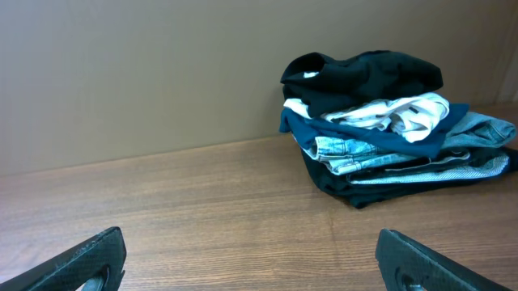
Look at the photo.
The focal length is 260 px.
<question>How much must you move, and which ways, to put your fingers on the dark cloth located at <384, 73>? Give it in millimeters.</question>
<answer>right 186 millimeters / up 6 millimeters / forward 325 millimeters</answer>
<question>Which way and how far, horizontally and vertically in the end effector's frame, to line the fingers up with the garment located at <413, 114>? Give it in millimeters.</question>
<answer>right 218 millimeters / down 42 millimeters</answer>
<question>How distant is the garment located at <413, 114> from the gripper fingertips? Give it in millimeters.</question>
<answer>358 millimeters</answer>
